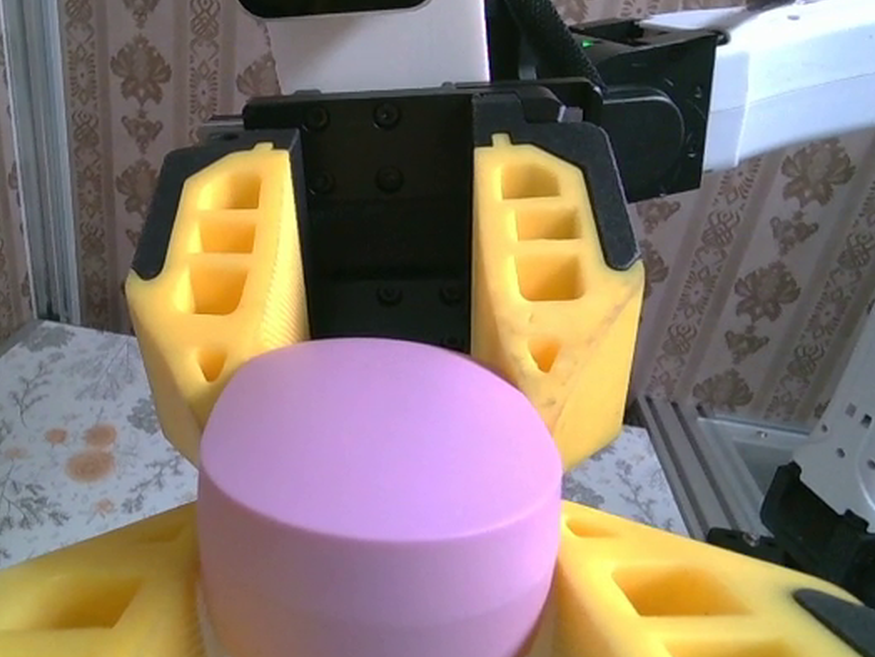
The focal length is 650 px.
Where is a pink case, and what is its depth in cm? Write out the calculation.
Location: (383, 490)
Opposite edges: (197, 513), (560, 513)
Span in the image = 560 - 197 = 363 px
Actual span: about 3.7 cm
Depth = focal length * actual span / span in the image = 650 * 3.7 / 363 = 6.6 cm
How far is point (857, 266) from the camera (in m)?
0.674
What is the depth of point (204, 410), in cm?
9.3
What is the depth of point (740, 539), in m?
0.551
